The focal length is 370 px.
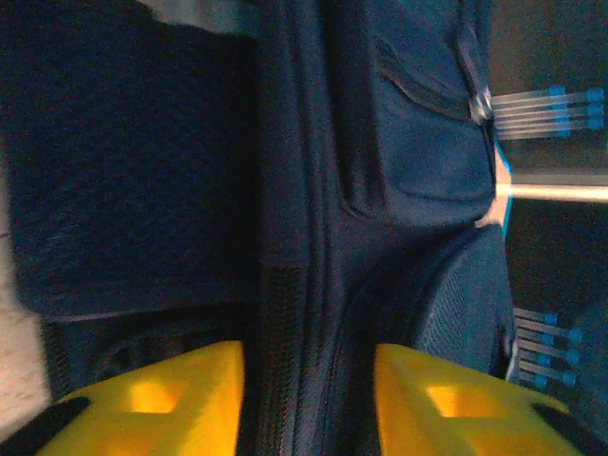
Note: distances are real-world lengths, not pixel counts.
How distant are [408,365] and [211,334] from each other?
4.7 centimetres

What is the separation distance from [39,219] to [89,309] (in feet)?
0.064

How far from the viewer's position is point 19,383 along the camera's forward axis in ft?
0.449

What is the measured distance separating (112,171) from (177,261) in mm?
23

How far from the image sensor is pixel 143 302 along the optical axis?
7.6cm

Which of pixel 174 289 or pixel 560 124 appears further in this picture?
pixel 560 124

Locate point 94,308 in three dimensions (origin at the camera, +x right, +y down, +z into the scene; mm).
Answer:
(-41, 16, 71)

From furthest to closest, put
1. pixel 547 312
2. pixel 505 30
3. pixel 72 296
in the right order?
pixel 547 312 → pixel 505 30 → pixel 72 296

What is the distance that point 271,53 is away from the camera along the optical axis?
8.0 cm

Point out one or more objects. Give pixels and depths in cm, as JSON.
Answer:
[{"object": "backpack", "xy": [304, 237], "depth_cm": 8.3}]

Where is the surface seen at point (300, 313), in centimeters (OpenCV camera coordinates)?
(-0.1, 1.9, 8.4)

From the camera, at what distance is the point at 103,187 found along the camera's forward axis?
2.92 inches

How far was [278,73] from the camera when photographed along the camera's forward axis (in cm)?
8.0

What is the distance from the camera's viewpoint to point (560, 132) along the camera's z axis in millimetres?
566

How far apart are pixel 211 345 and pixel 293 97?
6.1cm

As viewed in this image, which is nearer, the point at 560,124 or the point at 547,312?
the point at 560,124

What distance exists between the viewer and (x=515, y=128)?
0.586 m

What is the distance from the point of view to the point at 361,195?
101mm
